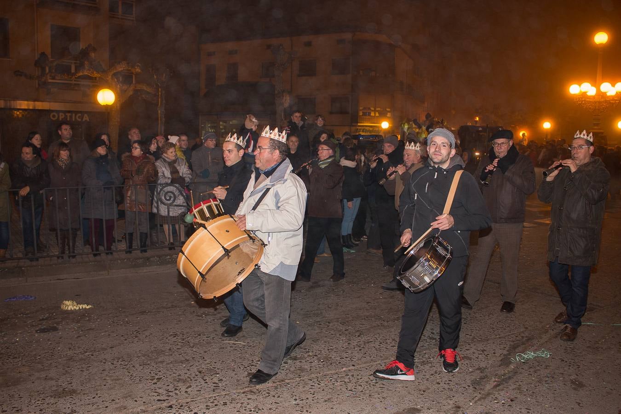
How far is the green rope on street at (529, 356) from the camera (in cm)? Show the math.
Opposite edges: (511, 359), (551, 352)
Physical span ≈ 37.7 cm
Apparent span = √((551 - 511)² + (359 - 352)²) = 41 px
Focal length ≈ 520 px
Distance from the camera = focal length × physical span / apparent span = 520 × 37.7 / 41 = 478.1 cm
